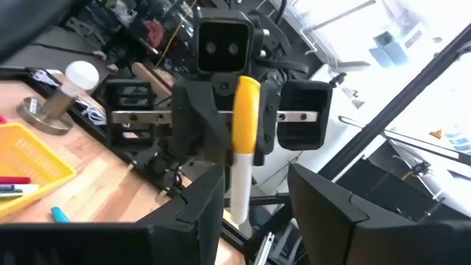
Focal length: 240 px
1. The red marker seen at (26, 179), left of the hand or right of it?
left
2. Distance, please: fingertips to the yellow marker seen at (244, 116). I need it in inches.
Distance is 1.2 inches.
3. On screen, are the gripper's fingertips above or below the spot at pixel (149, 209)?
The gripper's fingertips appear above the spot at pixel (149, 209) in the photo.
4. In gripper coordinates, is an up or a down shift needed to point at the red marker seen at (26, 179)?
In the tool frame, pointing straight at the red marker seen at (26, 179) requires the gripper to move down.
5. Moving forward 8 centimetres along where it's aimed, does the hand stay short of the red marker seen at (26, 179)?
Yes.
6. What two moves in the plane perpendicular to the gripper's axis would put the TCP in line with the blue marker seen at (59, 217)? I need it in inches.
The in-plane displacement from the gripper axis to the blue marker seen at (59, 217) amounts to 10.4 inches to the left and 6.7 inches down.
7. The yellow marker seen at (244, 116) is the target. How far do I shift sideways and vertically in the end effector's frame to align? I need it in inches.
Move 0.3 inches to the left and 0.9 inches up.
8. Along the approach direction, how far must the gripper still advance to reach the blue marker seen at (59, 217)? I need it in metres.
About 0.179 metres along the axis.
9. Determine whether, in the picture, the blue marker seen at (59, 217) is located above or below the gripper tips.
In the picture, the blue marker seen at (59, 217) is below the gripper tips.
